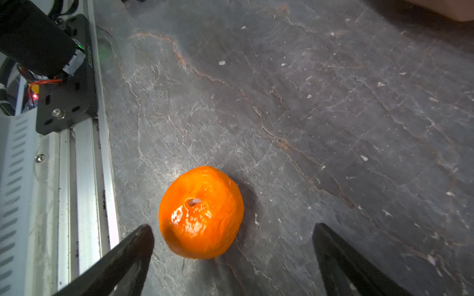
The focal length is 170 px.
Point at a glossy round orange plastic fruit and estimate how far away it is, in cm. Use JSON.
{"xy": [201, 206], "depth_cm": 10.4}
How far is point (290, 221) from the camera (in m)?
0.132
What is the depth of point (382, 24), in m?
0.186
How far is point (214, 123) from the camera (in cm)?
17.4
